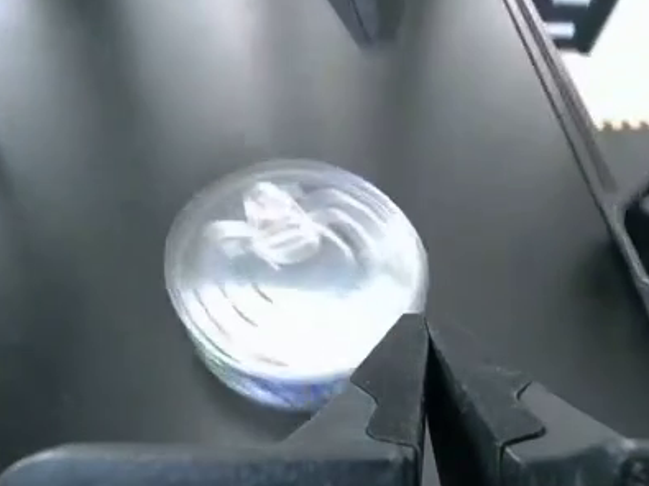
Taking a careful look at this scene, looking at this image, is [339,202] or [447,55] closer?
[339,202]

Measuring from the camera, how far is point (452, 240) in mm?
239

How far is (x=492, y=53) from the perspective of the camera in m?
0.319

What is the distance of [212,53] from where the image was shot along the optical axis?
0.990 feet

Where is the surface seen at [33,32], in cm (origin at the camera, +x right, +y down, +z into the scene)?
(-15.5, -11.3, 30.2)

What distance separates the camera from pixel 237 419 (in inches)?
7.52

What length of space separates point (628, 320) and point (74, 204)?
24.5cm

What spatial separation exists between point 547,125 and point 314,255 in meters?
0.178

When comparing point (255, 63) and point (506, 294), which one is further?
point (255, 63)

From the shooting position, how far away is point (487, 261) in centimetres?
23.3

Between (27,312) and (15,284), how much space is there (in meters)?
0.014

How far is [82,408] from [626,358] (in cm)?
21.0

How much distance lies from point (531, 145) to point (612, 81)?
1.749 m

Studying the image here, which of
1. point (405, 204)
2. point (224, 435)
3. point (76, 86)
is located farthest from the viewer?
point (76, 86)

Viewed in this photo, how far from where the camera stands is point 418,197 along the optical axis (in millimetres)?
252

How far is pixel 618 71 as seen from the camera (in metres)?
1.745

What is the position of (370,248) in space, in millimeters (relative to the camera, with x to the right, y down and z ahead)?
(16, 2, 183)

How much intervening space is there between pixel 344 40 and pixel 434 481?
24.5 centimetres

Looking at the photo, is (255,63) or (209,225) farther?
(255,63)

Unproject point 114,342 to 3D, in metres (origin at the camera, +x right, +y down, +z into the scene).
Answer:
(-0.077, 0.037, 0.206)

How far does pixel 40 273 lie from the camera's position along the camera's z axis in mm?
220

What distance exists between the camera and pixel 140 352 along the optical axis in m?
0.204

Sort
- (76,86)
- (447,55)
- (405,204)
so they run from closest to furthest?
(405,204)
(76,86)
(447,55)
